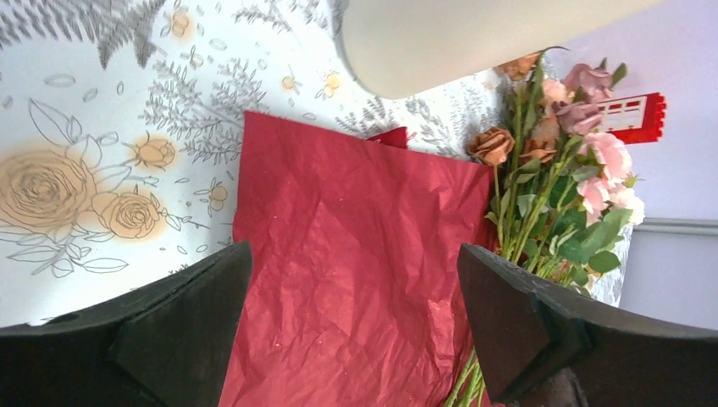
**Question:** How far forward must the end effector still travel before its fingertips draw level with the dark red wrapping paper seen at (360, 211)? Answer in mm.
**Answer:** Around 112 mm.

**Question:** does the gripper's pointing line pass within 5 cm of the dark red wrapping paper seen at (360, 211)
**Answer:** Nope.

